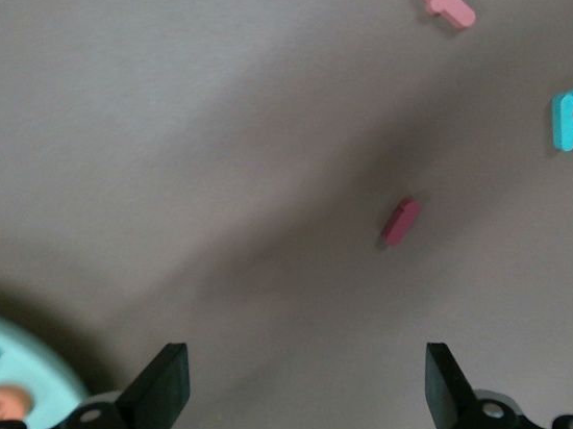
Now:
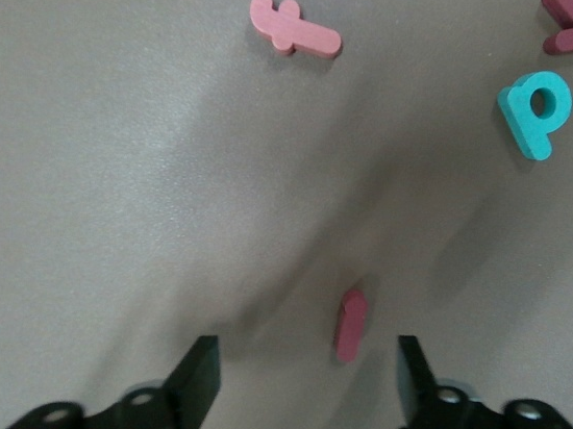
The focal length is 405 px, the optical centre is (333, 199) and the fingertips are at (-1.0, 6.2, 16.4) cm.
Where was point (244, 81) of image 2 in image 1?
[395, 24]
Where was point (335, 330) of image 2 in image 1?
[387, 223]
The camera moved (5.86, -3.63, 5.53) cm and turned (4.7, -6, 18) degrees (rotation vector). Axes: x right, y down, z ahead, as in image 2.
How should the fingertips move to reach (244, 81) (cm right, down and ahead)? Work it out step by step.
Match in image 1: (395, 24)
Lens distortion: small
With the camera's turn undone = (395, 24) rotated by (-4.7, 6, -18) degrees = (384, 43)
Parallax in x = 384 - 244 = 140 px
Pixels from centre = 384 - 333 = 51 px
Depth = (focal length × move right - pixels from centre × move ahead) / parallax = (405 × 5.86 - 51 × 5.53) / 140 = (2373.3 - 282.03) / 140 = 2091.27 / 140 = 14.9 cm
Right of the camera = (x - centre x) × depth / focal length = (244 - 333) × 14.9 / 405 = -3.3 cm
Down from the camera = (y - centre y) × depth / focal length = (81 - 199) × 14.9 / 405 = -4.3 cm
Offset = (right, down, depth) - fingertips = (-3.3, -4.3, 14.9) - (-1.0, 6.2, 16.4) = (-2.3, -10.5, -1.5) cm
Between the fingers? no
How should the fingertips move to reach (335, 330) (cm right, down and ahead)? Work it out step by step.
Match in image 1: (387, 223)
Lens distortion: small
With the camera's turn undone = (387, 223) rotated by (-4.7, 6, -18) degrees = (441, 232)
Parallax in x = 441 - 335 = 106 px
Pixels from centre = 441 - 333 = 108 px
Depth = (focal length × move right - pixels from centre × move ahead) / parallax = (405 × 5.86 - 108 × 5.53) / 106 = (2373.3 - 597.24) / 106 = 1776.06 / 106 = 16.8 cm
Right of the camera = (x - centre x) × depth / focal length = (335 - 333) × 16.8 / 405 = 0.1 cm
Down from the camera = (y - centre y) × depth / focal length = (330 - 199) × 16.8 / 405 = 5.4 cm
Offset = (right, down, depth) - fingertips = (0.1, 5.4, 16.8) - (-1.0, 6.2, 16.4) = (1.1, -0.8, 0.4) cm
Between the fingers? yes
